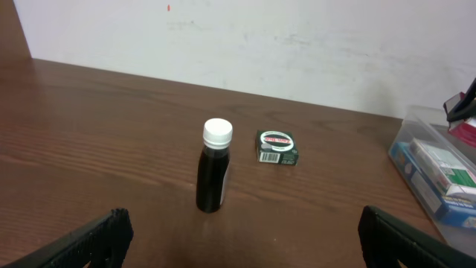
Is the dark green Zam-Buk box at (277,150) rightward of where the gripper currently is? (yes/no) Answer: yes
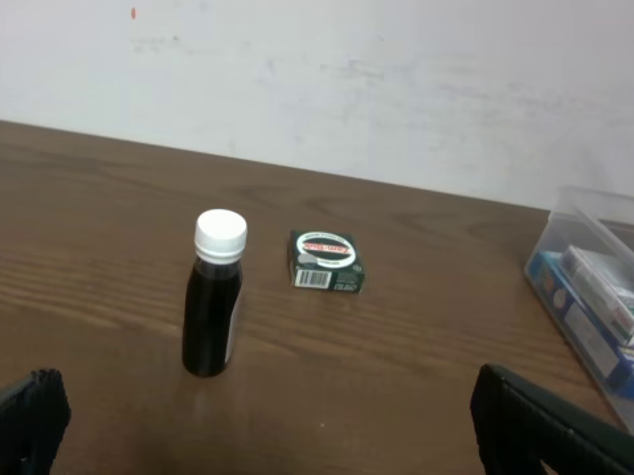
Is the small black bottle rightward of where the gripper currently is? (yes/no) Answer: no
